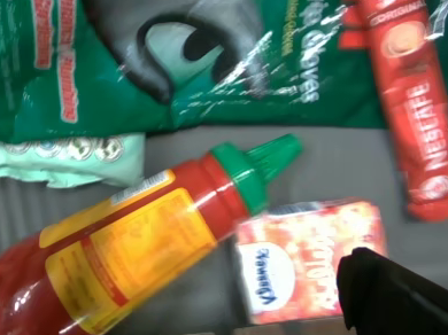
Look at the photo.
* **estimated 3D distance, the yellow label located at (114, 267) to the sauce bottle located at (78, 274):** 1.6 centimetres
* **the green plastic lid depth (from camera):** 18.0 centimetres
* **longest side of the yellow label located at (114, 267):** 7.2 centimetres
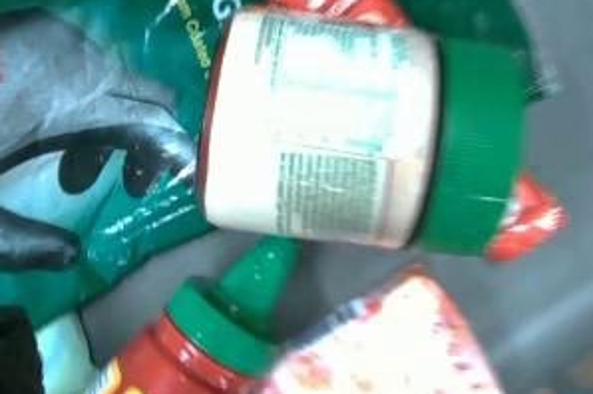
* **estimated 3D distance, the jar located at (361, 138) to the green lid located at (219, 315):** 7.9 centimetres
* **the green lid located at (219, 315) depth (from camera):** 20.1 centimetres
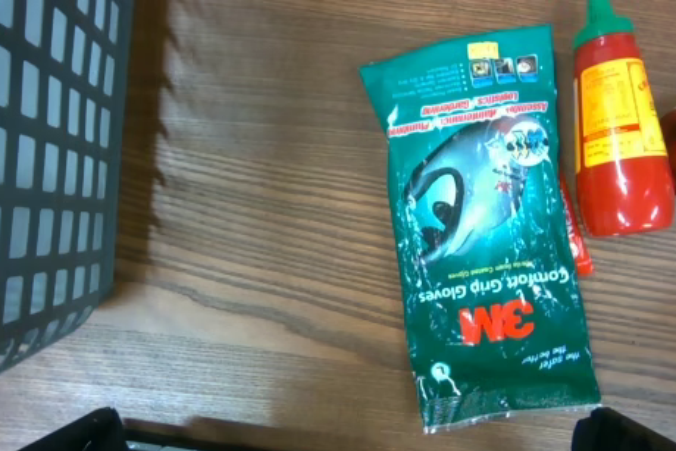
* **estimated 3D distance, the packet located at (463, 94) to the bottle located at (623, 168):** 12.0 centimetres
* **the packet located at (463, 94) depth (from camera):** 33.9 centimetres
